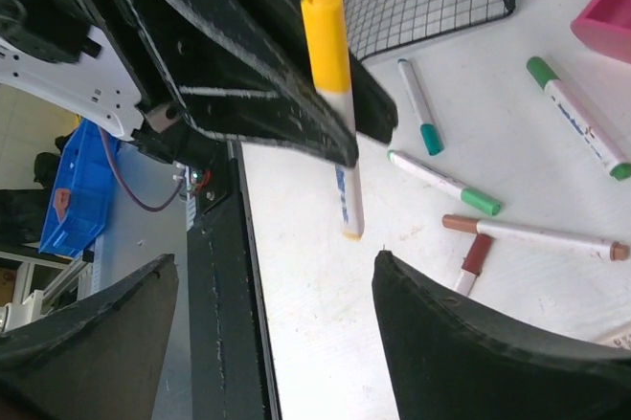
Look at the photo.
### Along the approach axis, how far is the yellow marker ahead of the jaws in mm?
38

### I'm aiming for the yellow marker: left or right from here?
right

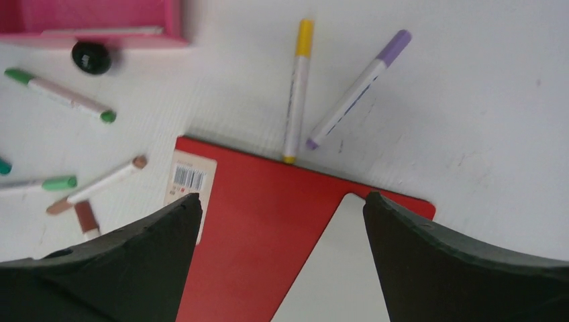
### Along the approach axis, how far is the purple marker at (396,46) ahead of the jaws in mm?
143

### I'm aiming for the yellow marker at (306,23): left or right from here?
right

